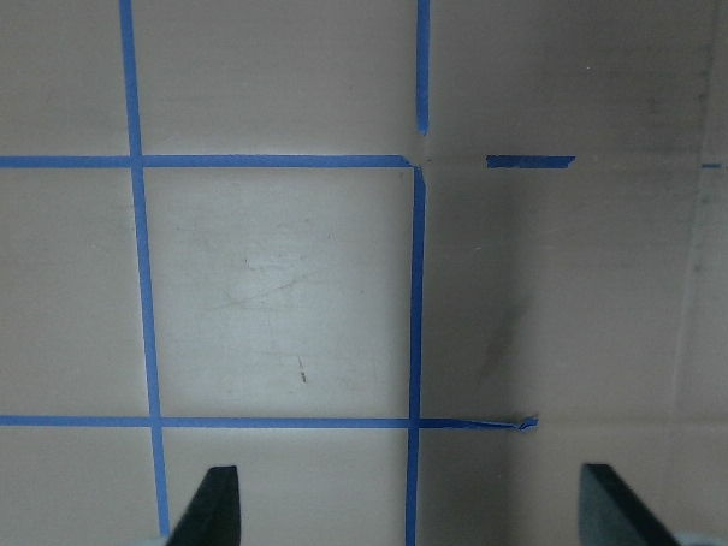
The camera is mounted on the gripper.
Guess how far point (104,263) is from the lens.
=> 0.489 m
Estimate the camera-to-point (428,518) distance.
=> 0.536 m
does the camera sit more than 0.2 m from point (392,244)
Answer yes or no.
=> Yes
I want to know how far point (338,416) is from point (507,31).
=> 0.362 m
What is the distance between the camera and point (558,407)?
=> 0.510 m
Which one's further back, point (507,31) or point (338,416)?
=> Point (338,416)
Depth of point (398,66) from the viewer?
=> 0.451 m
